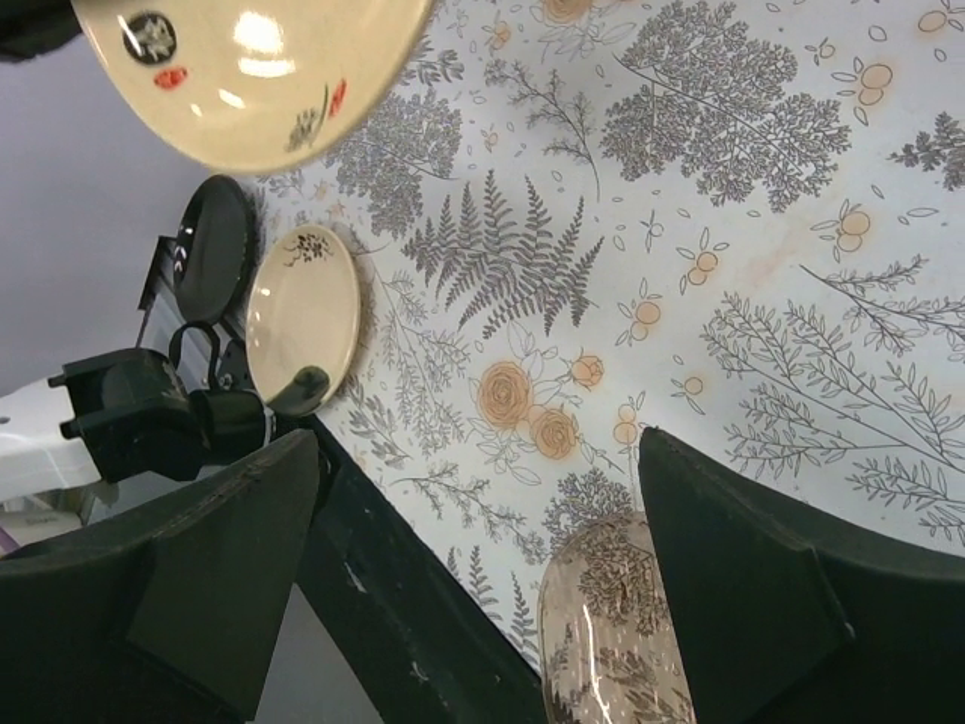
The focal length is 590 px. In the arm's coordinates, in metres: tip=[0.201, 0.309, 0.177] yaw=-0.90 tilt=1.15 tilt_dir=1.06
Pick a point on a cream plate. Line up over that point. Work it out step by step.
Cream plate: pixel (306, 300)
Spot straight below the gripper: (709, 446)
Gap right in the image ≈ -0.315 m
Gap up in the image ≈ 0.116 m
Image right, in the arm's axes = (cos(yaw), sin(yaw)) = (cos(-0.90), sin(-0.90)) = (0.622, -0.783)
Image up, in the arm's axes = (-sin(yaw), cos(yaw)) = (0.783, 0.622)
Move = gap right × image right + gap up × image up = -0.315 × (0.622, -0.783) + 0.116 × (0.783, 0.622) = (-0.105, 0.319) m
Target = tip + move = (0.201, 0.309) + (-0.105, 0.319) = (0.096, 0.628) m
Distance to move = √((-0.105)² + 0.319²) = 0.336 m
Already lined up (within 0.02 m)? 0.336 ≥ 0.02, so no
